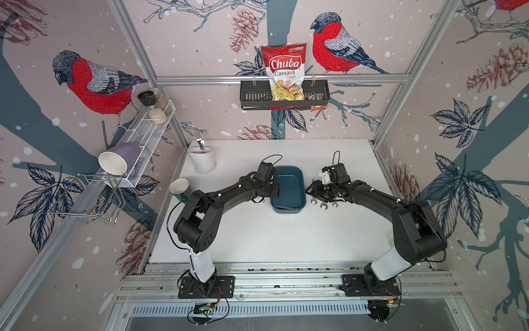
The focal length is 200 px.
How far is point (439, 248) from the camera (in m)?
0.46
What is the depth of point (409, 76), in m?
0.93
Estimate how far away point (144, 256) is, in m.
0.87
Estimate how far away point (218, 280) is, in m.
0.76
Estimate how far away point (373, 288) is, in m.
0.68
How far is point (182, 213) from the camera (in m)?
0.51
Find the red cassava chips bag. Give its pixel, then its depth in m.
(285, 64), 0.815 m
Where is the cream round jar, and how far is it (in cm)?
(157, 116), 84.8 cm
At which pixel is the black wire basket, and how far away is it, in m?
(254, 95), 0.960 m
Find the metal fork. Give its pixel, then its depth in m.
(198, 138), 1.078 m
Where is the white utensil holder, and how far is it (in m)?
(205, 162), 1.033 m
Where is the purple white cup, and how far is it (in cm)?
(119, 160), 61.7 cm
